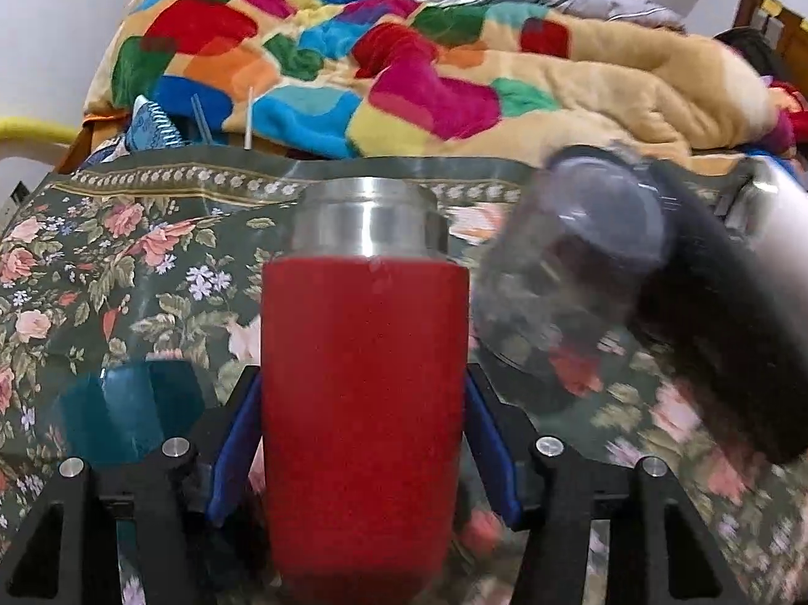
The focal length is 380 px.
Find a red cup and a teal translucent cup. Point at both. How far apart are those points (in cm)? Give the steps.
Red cup: pixel (363, 404), depth ~ 8.6 cm
Teal translucent cup: pixel (129, 410), depth ~ 10.4 cm
Difference across the image ~ 8.0 cm
Depth difference = 10.4 - 8.6 = 1.8 cm
Straight-line distance = sqrt(difference across the image**2 + depth difference**2) = sqrt(8.0**2 + 1.8**2) = 8.2 cm
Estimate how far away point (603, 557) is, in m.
0.111
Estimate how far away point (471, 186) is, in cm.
33.6
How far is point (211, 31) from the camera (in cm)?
42.8
